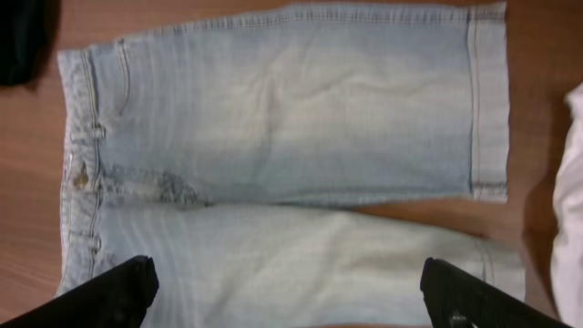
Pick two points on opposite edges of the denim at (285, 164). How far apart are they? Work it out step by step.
Physical size ≈ 53.7 cm
Edges: (64, 166), (505, 164)
Apparent size = √((505 − 64)² + (166 − 164)²) = 441 px
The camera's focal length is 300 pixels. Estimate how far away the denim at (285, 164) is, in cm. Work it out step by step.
Distance = focal length × physical size ÷ apparent size = 300 × 53.7 ÷ 441 = 36.5 cm
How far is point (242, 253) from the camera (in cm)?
34.6
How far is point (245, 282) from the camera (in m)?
0.34
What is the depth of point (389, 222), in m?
0.32
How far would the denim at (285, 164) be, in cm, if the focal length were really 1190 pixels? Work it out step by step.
Distance = focal length × physical size ÷ apparent size = 1190 × 53.7 ÷ 441 = 144.9 cm
